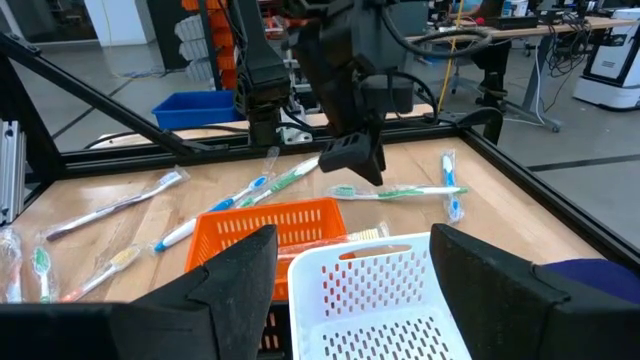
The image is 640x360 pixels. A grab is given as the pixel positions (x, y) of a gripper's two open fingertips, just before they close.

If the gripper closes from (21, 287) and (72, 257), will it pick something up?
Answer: Yes

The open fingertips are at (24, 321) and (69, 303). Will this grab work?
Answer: No

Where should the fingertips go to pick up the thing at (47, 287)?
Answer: [[30, 290], [69, 273]]

